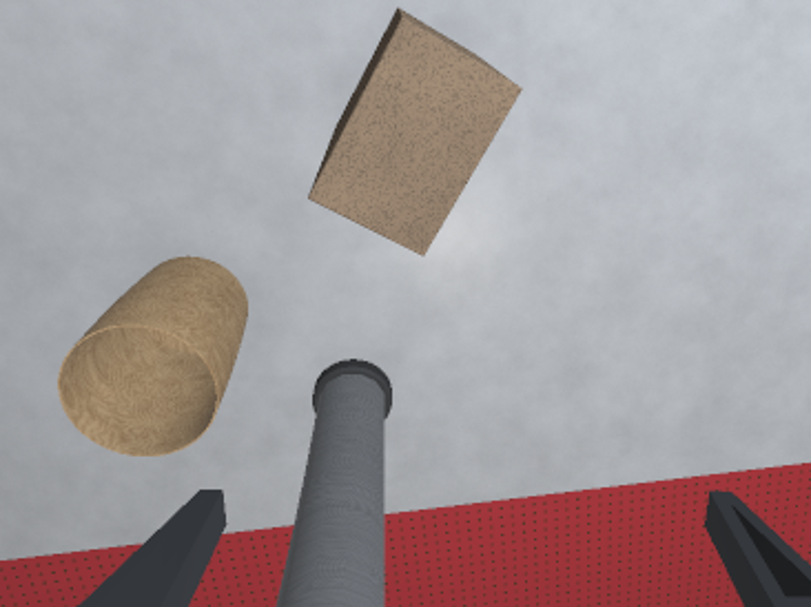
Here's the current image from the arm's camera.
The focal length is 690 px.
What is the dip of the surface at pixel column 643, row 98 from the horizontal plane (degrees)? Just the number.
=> 0
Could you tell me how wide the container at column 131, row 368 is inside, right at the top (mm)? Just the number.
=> 126
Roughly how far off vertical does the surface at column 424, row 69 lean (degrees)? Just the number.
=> 90
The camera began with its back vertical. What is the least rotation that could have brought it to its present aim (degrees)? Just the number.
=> 65
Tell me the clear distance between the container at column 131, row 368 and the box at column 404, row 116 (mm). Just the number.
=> 187
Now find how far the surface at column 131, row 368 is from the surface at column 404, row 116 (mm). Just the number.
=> 438
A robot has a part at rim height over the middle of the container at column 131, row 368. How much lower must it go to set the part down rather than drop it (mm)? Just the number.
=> 170
